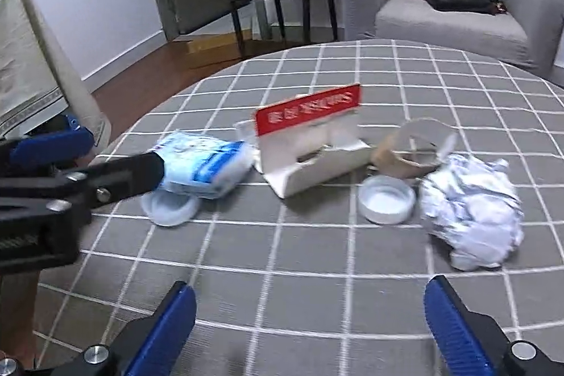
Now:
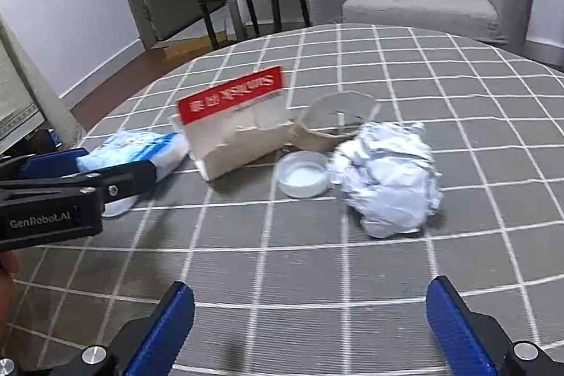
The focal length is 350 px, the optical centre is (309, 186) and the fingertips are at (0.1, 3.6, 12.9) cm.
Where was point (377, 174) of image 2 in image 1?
[473, 211]
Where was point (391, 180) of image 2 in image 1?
[484, 217]
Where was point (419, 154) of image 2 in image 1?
[508, 193]
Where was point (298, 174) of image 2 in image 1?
[378, 198]
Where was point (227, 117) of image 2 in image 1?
[302, 131]
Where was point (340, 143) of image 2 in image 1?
[428, 173]
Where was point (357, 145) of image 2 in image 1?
[450, 179]
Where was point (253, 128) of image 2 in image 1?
[335, 147]
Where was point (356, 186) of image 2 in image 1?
[452, 220]
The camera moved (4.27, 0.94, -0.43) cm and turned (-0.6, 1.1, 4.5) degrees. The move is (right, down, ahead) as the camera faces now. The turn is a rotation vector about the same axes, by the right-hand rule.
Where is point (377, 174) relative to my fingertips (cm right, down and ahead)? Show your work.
Match in image 1: (473, 211)
Lens distortion: too large to triangulate
Depth by eye: about 15.6 cm
Right of the camera = (x - centre x) * depth / focal length = (377 - 309) * 15.6 / 350 = 3.0 cm
Down from the camera = (y - centre y) * depth / focal length = (174 - 186) * 15.6 / 350 = -0.5 cm
From the fingertips = (right, down, depth) - fingertips = (3.0, -0.5, 15.6) - (0.1, 3.6, 12.9) = (2.9, -4.1, 2.7) cm
Is that point where the fingertips would close? no
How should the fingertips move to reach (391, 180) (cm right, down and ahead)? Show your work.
Match in image 1: (484, 217)
Lens distortion: too large to triangulate
Depth by eye: about 15.4 cm
Right of the camera = (x - centre x) * depth / focal length = (391 - 309) * 15.4 / 350 = 3.6 cm
Down from the camera = (y - centre y) * depth / focal length = (180 - 186) * 15.4 / 350 = -0.3 cm
From the fingertips = (right, down, depth) - fingertips = (3.6, -0.3, 15.4) - (0.1, 3.6, 12.9) = (3.5, -3.9, 2.5) cm
Is that point where the fingertips would close? no
